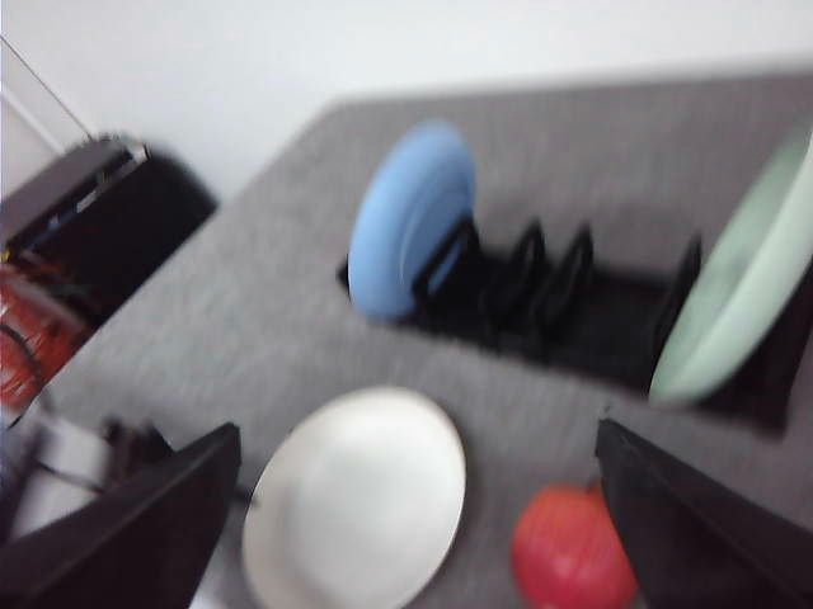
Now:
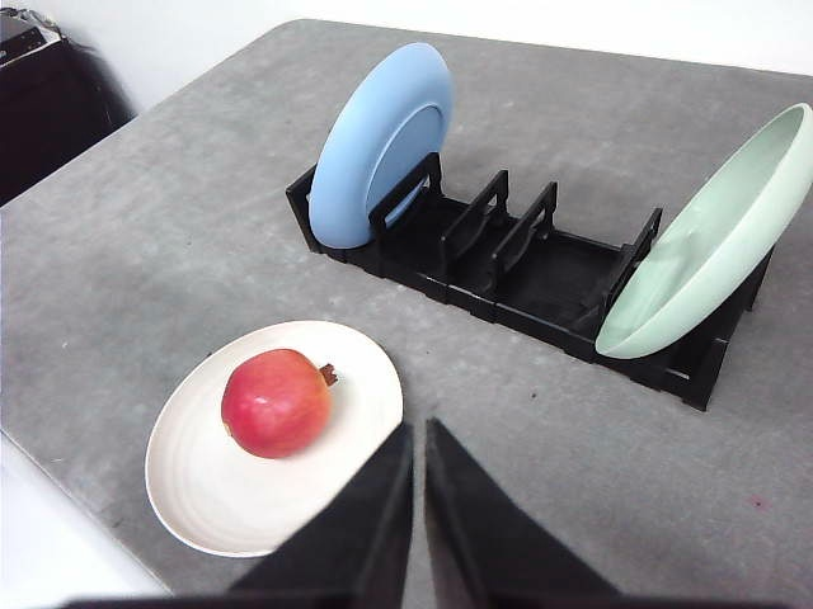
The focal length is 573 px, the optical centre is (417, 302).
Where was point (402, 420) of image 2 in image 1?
[467, 482]
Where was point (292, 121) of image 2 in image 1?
[344, 198]
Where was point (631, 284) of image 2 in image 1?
[685, 313]
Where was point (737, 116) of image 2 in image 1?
[778, 113]
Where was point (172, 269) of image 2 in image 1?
[252, 357]
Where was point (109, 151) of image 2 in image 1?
[192, 254]
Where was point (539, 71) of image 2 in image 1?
[568, 105]
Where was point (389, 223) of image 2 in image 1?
[434, 288]
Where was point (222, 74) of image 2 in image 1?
[280, 164]
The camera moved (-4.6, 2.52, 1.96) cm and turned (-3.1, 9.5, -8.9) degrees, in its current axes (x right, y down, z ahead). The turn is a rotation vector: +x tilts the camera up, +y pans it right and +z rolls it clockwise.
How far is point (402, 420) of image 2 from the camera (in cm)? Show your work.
In image 1: (467, 482)
Lens distortion: small
Without the rotation = (467, 482) rotated by (3.1, -9.5, 8.9) degrees = (346, 447)
Parallax in x = 346 - 402 = -56 px
Pixels from centre = 346 - 417 = -71 px
Depth = (focal length * move right - pixels from centre * move ahead) / parallax = (573 * (-4.6) - (-71) * 1.96) / (-56) = (-2635.8 - (-139.16)) / (-56) = -2496.64 / (-56) = 44.6 cm
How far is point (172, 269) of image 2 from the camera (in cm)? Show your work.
In image 1: (252, 357)
Lens distortion: small
Without the rotation = (252, 357) rotated by (3.1, -9.5, 8.9) degrees = (139, 293)
Parallax in x = 139 - 172 = -33 px
Pixels from centre = 139 - 417 = -278 px
Depth = (focal length * move right - pixels from centre * move ahead) / parallax = (573 * (-4.6) - (-278) * 1.96) / (-33) = (-2635.8 - (-544.88)) / (-33) = -2090.92 / (-33) = 63.4 cm
